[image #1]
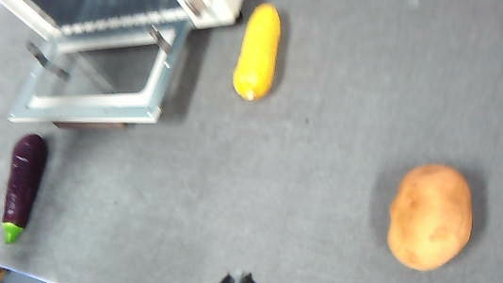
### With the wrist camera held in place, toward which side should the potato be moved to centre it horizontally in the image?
Left.

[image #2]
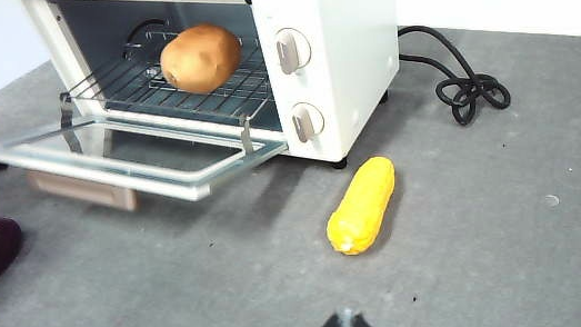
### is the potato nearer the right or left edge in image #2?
Left.

